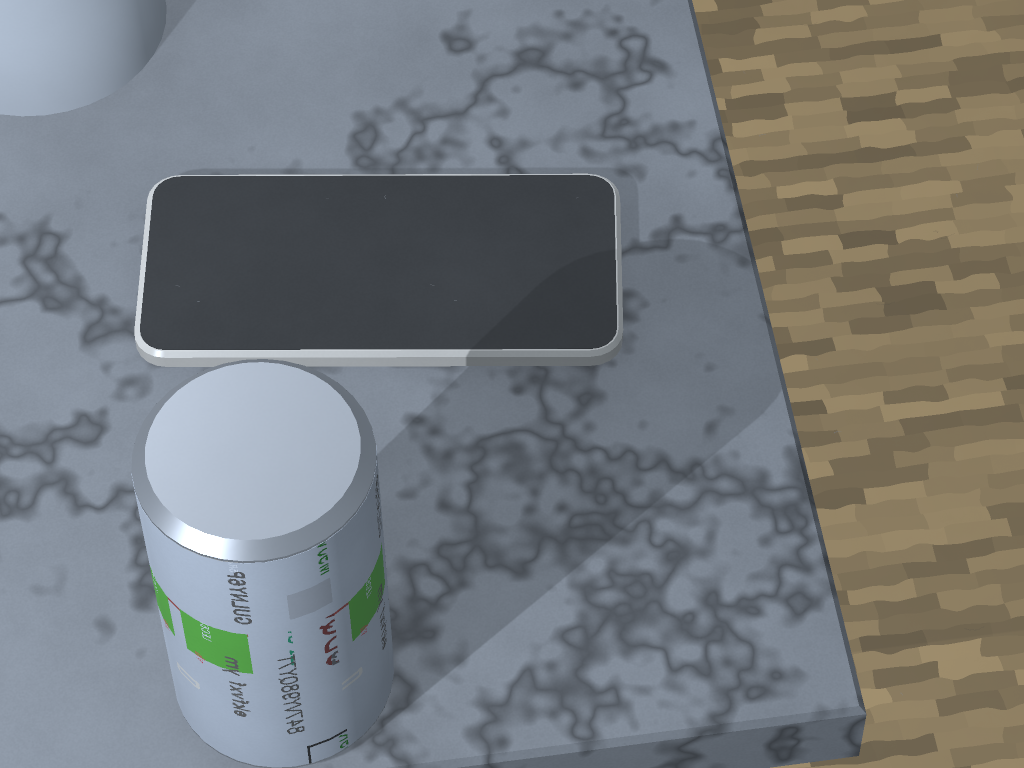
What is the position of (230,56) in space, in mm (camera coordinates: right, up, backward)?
(-99, 115, -1033)

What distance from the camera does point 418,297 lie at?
95.9cm

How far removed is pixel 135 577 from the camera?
2.975ft

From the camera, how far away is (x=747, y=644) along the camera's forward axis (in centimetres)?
89.1

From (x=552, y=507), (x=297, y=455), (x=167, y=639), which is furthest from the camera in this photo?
(x=552, y=507)

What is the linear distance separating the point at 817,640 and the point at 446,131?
0.770ft

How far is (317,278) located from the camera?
96.4 centimetres

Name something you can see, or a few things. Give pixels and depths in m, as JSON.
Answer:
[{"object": "can", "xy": [268, 559], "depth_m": 0.770}]

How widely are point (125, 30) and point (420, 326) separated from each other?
15.6cm

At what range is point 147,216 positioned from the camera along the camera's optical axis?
981mm

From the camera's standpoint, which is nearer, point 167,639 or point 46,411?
point 167,639

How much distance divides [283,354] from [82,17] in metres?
0.140

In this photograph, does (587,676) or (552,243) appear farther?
(552,243)

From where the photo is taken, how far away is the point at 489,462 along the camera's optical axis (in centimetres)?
93.1

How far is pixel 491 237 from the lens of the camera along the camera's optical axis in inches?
38.33

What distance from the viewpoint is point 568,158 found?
1.004 m

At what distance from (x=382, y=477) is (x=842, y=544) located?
1046mm

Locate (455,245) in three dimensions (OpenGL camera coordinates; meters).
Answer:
(-0.019, 0.046, -0.972)
